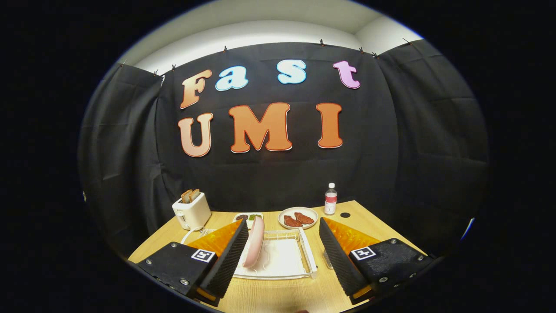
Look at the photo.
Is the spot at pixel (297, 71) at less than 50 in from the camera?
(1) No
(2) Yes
(2) Yes

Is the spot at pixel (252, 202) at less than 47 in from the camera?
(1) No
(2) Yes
(2) Yes

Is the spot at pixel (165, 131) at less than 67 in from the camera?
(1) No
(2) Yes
(2) Yes

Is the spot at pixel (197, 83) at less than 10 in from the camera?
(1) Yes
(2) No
(2) No

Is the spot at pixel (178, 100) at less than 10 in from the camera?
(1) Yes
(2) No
(2) No

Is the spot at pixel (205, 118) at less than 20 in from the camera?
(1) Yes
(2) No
(2) No

